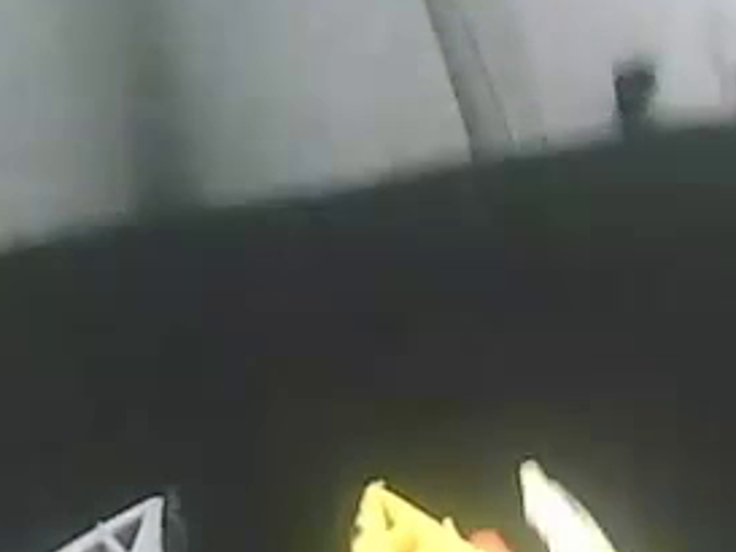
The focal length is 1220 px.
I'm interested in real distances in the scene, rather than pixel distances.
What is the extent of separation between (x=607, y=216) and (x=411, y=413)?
11.8cm

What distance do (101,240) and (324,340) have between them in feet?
0.339

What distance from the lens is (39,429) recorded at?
33.6 cm

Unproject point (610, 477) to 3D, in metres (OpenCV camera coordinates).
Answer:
(0.059, 0.050, 0.302)

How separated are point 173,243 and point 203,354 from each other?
0.218 ft

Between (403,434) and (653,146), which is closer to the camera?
(403,434)

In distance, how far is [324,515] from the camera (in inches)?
11.72

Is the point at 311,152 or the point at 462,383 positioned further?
the point at 311,152

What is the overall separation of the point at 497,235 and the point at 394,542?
0.286 m

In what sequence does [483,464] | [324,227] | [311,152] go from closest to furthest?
[483,464] < [324,227] < [311,152]

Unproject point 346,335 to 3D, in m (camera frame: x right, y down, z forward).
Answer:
(-0.006, 0.018, 0.362)

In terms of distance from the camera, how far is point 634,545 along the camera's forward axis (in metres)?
0.281

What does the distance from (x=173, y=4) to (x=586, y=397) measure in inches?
10.48

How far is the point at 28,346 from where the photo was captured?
1.219 feet

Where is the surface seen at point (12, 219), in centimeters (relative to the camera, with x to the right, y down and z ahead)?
(-14.6, -2.3, 49.8)

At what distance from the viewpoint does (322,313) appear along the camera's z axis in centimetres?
37.3

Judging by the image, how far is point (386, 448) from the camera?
12.52 inches

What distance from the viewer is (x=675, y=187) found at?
42.1cm

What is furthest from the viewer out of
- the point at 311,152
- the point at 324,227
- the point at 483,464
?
the point at 311,152

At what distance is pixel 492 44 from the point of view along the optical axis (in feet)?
1.995

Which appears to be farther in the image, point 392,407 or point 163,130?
point 163,130

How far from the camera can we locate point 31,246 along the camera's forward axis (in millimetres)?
421

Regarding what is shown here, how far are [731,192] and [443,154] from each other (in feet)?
0.633
